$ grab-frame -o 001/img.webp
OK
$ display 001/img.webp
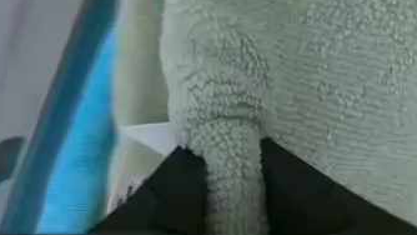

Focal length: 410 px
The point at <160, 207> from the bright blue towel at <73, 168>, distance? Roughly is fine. I get 114 millimetres.
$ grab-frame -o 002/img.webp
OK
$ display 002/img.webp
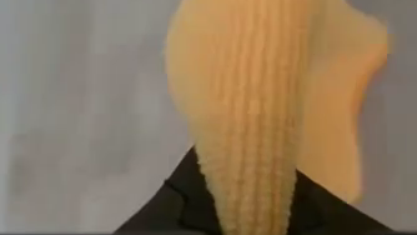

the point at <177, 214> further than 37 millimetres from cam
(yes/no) Yes.
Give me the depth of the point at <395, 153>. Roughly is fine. Close to 203 millimetres.
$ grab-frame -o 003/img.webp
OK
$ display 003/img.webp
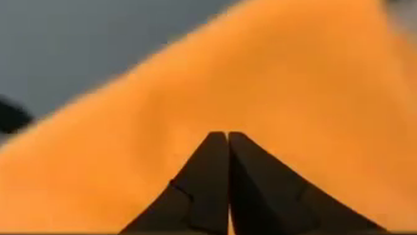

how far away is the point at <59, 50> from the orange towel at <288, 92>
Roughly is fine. 1128 millimetres or so.
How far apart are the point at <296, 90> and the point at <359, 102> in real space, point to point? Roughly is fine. 21 millimetres or so.
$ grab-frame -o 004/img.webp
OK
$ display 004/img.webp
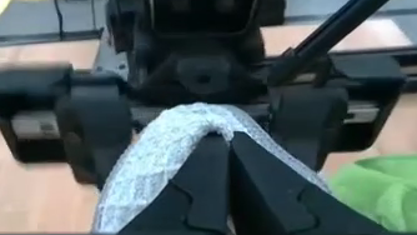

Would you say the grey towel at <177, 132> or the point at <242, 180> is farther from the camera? It's the grey towel at <177, 132>.
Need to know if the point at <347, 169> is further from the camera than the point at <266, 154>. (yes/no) Yes.
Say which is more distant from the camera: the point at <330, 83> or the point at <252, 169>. The point at <330, 83> is more distant.
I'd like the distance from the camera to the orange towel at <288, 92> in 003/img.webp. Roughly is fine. Close to 139 millimetres.
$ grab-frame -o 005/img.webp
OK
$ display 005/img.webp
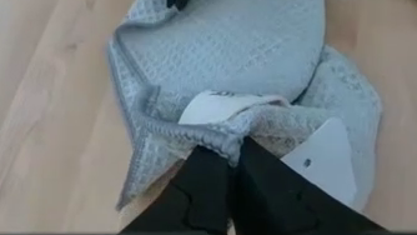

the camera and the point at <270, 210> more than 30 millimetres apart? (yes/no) Yes.
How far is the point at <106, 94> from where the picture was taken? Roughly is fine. Around 325 millimetres.
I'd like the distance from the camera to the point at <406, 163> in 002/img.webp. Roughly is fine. Its depth is about 201 millimetres.
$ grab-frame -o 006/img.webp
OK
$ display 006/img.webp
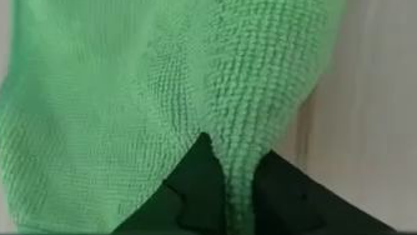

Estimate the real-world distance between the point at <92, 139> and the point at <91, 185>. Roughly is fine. About 18 millimetres, straight-line.
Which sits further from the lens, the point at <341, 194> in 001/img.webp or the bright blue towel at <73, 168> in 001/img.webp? The bright blue towel at <73, 168> in 001/img.webp is more distant.
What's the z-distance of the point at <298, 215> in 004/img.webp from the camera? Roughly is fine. I'd say 65 millimetres.
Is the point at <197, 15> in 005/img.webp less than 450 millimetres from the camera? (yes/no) Yes.
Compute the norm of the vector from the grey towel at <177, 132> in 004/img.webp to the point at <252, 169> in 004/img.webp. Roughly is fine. Approximately 31 millimetres.
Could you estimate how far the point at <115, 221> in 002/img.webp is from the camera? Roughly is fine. The camera is 227 millimetres from the point at <115, 221> in 002/img.webp.
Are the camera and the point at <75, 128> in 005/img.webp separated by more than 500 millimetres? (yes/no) No.
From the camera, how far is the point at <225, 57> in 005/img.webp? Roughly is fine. Maybe 287 millimetres.
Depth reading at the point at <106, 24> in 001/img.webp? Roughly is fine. 163 millimetres from the camera.
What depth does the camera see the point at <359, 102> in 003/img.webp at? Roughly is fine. It's about 135 millimetres away.
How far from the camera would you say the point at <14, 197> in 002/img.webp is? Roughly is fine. 239 millimetres, roughly.
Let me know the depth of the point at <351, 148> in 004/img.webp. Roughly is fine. 217 millimetres from the camera.
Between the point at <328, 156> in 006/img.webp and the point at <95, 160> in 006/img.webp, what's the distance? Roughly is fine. Close to 91 millimetres.
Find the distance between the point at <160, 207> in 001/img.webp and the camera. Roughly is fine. Depth: 67 millimetres.
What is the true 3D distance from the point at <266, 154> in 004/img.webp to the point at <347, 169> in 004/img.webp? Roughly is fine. Around 302 millimetres.
